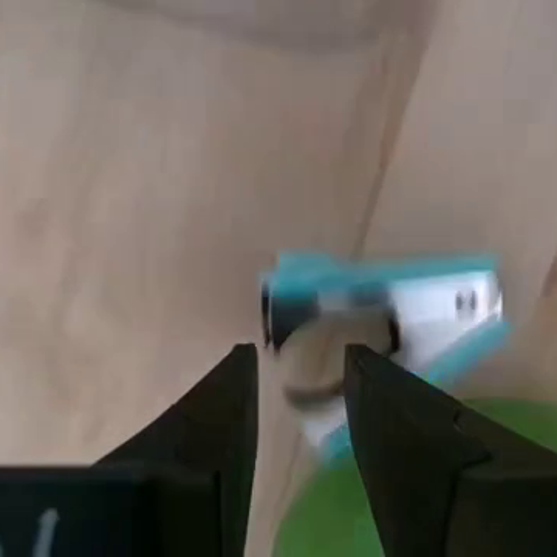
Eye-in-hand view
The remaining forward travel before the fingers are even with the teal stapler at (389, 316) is 0.01 meters.
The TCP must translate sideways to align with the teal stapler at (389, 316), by 0.02 meters right.
